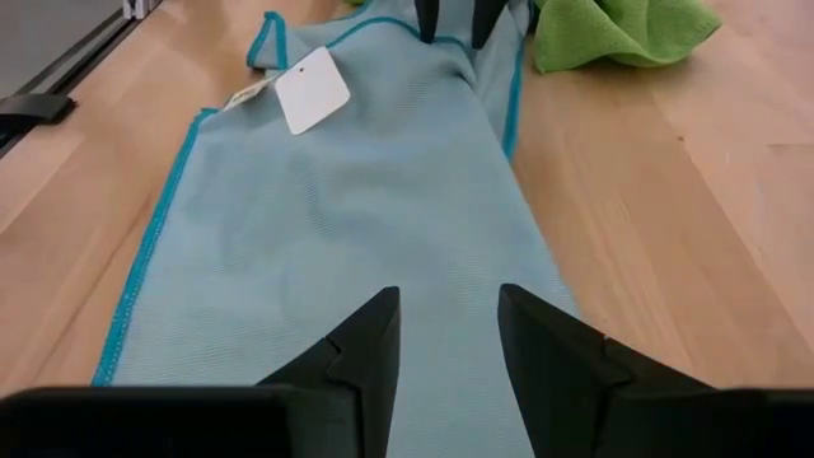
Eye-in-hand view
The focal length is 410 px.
Left/right direction to push the teal hem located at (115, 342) to the white tag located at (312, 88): right.
The vertical direction in the picture that takes the white tag to the teal hem is down.
